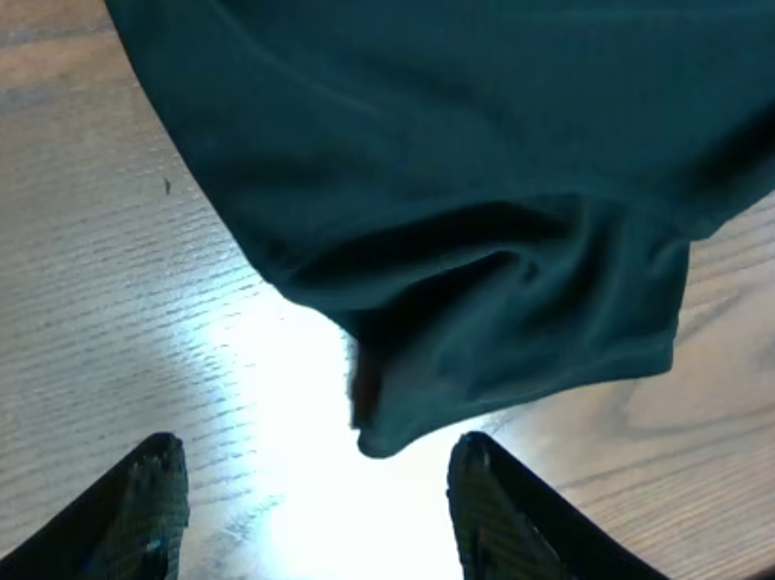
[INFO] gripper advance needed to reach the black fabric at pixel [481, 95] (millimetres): 169
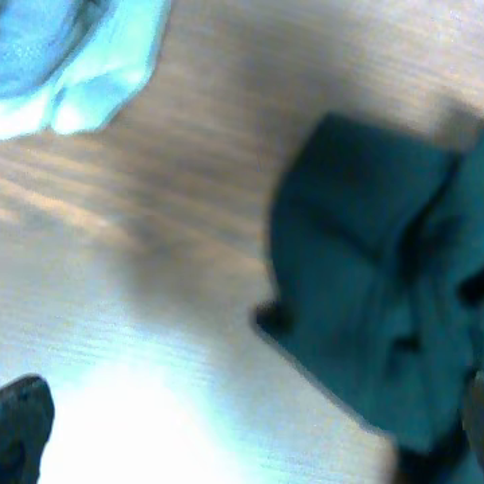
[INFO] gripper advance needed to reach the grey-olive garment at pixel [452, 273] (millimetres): 128
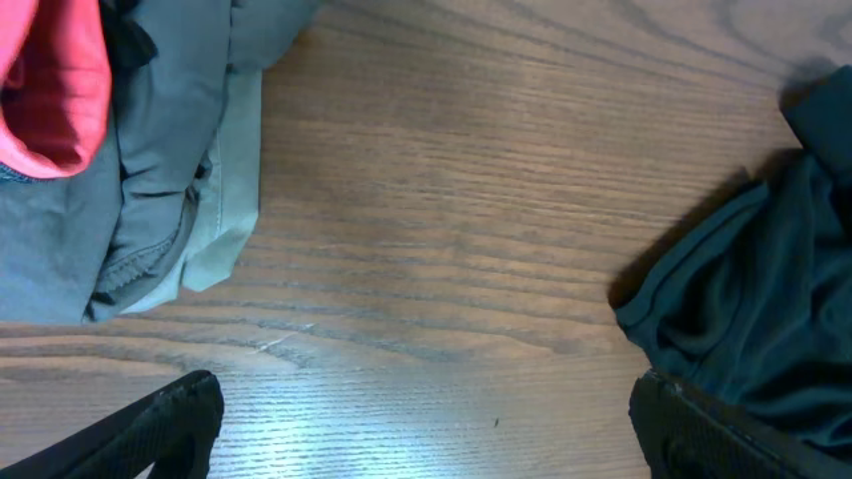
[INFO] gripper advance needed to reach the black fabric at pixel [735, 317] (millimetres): 176
